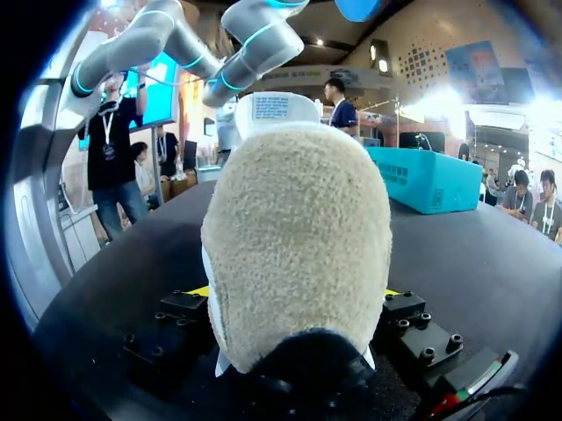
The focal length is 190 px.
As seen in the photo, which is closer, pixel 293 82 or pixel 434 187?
pixel 434 187

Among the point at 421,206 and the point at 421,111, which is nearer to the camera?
the point at 421,206

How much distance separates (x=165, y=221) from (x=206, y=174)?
3.414 ft

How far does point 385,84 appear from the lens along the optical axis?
4.483 metres

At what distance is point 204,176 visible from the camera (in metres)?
1.241

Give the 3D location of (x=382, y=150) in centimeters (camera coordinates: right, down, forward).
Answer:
(26.4, -19.5, 47.9)

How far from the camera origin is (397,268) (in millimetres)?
178

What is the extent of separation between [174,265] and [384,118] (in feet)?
22.281

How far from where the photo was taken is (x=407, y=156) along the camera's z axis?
0.376 metres

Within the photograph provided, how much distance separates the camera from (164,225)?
29.4 centimetres

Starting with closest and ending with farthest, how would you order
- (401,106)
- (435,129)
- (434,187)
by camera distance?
(434,187), (435,129), (401,106)

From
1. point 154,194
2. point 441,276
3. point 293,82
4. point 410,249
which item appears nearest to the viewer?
point 441,276

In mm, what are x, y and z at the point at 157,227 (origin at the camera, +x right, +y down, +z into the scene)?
(-262, 23, 286)

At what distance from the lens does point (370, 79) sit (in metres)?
4.641

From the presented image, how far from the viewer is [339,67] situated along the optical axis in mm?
4799

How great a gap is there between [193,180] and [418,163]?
184.8 cm

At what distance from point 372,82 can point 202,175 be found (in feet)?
21.042

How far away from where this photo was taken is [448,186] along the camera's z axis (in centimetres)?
31.9

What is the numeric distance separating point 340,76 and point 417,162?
671.2cm

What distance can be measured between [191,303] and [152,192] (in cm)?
231.4

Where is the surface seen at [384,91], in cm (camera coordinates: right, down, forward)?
(309.1, -424.6, 469.3)

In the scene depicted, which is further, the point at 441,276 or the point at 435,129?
the point at 435,129

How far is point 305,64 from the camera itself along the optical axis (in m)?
4.984
